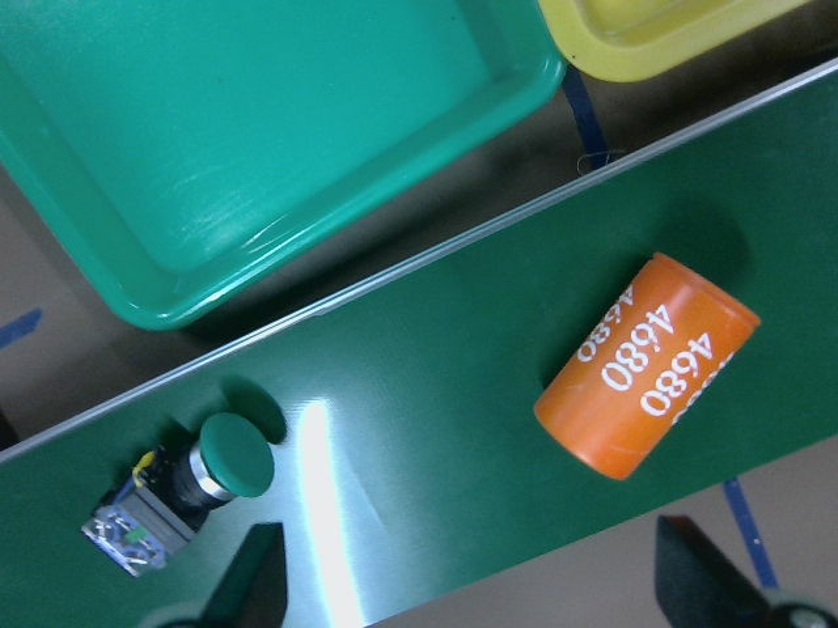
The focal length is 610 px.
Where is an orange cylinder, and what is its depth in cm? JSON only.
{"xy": [673, 330], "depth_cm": 22.1}
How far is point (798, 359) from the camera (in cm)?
25.7
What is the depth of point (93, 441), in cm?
26.9
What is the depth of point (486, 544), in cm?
28.1
